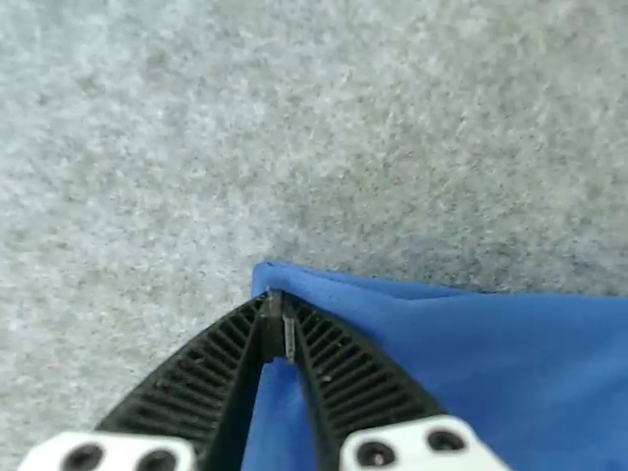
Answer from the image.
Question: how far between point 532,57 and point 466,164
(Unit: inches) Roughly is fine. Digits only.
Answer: 1

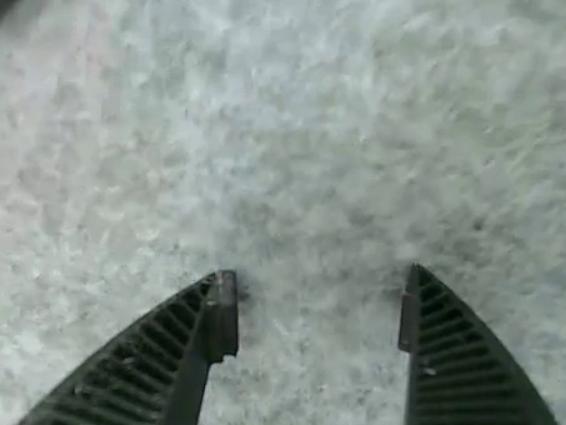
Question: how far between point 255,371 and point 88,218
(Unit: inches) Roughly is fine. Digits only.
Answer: 2

